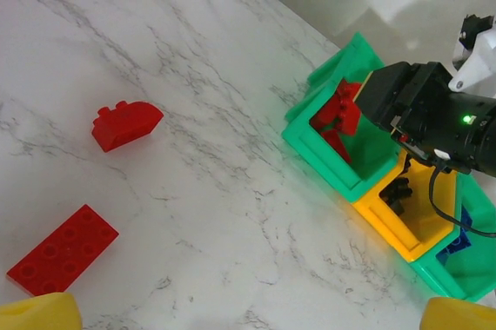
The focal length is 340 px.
I'm curious, is the humped red lego located at (126, 124) narrower than 0.5 in?
no
To get the humped red lego located at (126, 124) over to the yellow bin located at (378, 227), would it have to go right or left in the image?
right
Using the flat red lego located at (63, 249) as the anchor, say whether the yellow bin located at (378, 227) is right or left of it in the image.
right
To reach the humped red lego located at (126, 124), which is stationary, would the yellow bin located at (378, 227) move closer to the camera or farther from the camera?
closer
If the flat red lego located at (63, 249) stays put, does the yellow bin located at (378, 227) need a nudge closer to the camera or farther from the camera to meet it?
closer
To get to the humped red lego located at (126, 124), does the flat red lego located at (63, 249) need to travel up or down in the frame?
up
Down or up in the picture: which way must the humped red lego located at (126, 124) go to end up at the yellow bin located at (378, 227)?
down
